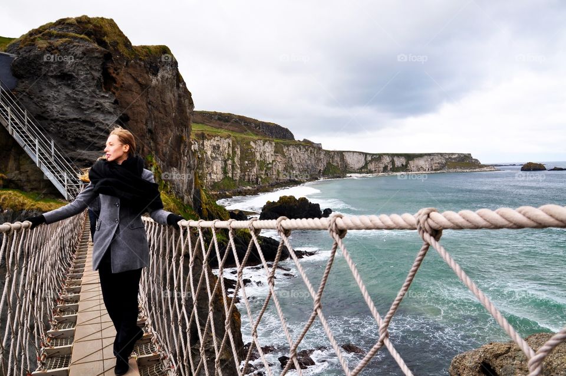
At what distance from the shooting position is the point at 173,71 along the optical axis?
64.8 feet

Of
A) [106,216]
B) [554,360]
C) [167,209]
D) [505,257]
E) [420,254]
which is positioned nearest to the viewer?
[420,254]

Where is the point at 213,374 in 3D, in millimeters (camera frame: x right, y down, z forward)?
(-1538, 4100, 6703)

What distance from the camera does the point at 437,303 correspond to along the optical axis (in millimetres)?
14508

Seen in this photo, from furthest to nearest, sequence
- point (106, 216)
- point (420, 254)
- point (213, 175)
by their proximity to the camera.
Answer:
point (213, 175) > point (106, 216) > point (420, 254)

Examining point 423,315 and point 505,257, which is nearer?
point 423,315

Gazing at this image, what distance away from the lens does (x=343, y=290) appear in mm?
15961

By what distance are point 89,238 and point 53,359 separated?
649 cm

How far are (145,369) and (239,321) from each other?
19.1ft

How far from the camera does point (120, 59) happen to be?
14586 mm

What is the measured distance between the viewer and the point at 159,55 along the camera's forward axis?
18609mm

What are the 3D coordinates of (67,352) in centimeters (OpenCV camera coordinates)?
(-210, 160, 296)

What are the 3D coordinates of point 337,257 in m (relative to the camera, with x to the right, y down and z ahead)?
(3.93, 5.02, 21.97)

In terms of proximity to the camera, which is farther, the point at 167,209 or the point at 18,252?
the point at 167,209

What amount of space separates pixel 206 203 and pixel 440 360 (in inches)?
742

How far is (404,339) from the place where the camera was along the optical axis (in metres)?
11.6

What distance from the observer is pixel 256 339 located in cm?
217

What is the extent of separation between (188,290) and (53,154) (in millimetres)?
8064

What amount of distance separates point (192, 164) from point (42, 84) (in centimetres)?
1212

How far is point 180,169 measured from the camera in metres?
20.2

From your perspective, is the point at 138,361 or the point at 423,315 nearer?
the point at 138,361

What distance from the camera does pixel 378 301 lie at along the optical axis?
14.6 m

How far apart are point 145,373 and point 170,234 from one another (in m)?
1.42
